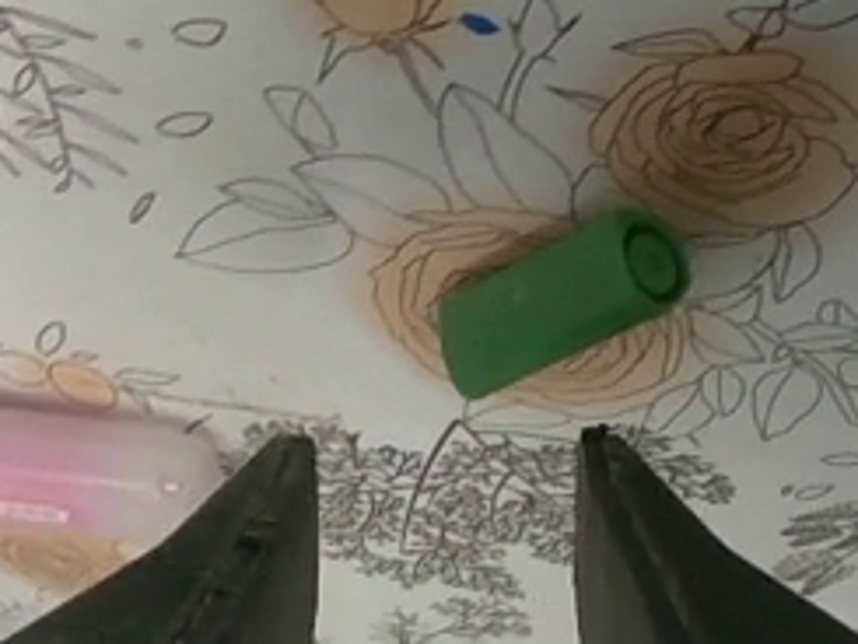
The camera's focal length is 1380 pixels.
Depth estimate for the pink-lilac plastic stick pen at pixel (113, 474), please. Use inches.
8.2in
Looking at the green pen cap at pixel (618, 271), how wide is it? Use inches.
0.5in
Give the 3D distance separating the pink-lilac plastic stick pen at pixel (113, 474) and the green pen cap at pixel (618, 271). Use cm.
9.9cm
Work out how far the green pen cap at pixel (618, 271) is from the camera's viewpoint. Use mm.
144mm
